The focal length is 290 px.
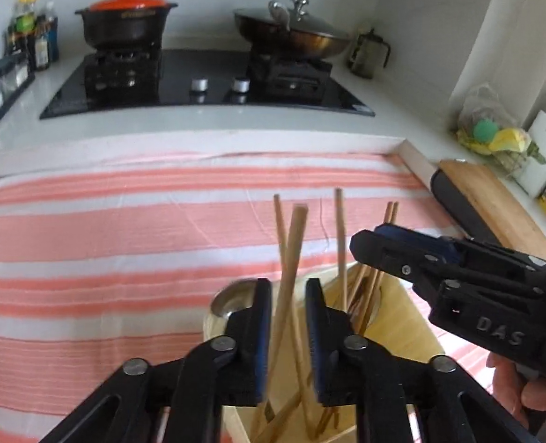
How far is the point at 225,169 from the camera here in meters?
0.477

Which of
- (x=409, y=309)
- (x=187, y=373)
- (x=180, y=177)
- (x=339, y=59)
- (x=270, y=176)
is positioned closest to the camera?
(x=187, y=373)

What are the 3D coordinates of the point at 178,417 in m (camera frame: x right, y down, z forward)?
(-0.022, 0.045, 0.053)

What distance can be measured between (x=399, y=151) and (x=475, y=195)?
22.5cm

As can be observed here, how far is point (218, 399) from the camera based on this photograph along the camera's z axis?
0.210 ft

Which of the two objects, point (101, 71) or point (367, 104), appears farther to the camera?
point (367, 104)

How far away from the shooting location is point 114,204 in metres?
0.372

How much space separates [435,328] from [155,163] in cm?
49.5

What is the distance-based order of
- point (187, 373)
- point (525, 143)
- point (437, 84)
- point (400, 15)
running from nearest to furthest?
point (187, 373)
point (525, 143)
point (437, 84)
point (400, 15)

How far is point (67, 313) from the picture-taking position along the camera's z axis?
0.252 metres

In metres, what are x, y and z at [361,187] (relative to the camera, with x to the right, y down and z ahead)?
(0.165, -0.063, 0.523)

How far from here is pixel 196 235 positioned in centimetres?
37.0

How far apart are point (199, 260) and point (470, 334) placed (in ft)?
1.013

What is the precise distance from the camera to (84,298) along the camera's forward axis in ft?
0.887

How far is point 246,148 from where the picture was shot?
0.505 meters

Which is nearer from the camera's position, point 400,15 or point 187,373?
point 187,373

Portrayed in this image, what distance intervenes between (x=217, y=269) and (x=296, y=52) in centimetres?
52.6

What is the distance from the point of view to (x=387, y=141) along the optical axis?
60.7cm

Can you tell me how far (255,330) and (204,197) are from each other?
1.164 feet

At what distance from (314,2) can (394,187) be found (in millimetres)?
763

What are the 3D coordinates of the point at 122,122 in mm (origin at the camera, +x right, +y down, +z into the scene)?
(-258, -166, 425)

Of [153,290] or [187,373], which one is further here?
[153,290]

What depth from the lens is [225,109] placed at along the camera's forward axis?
0.519 meters
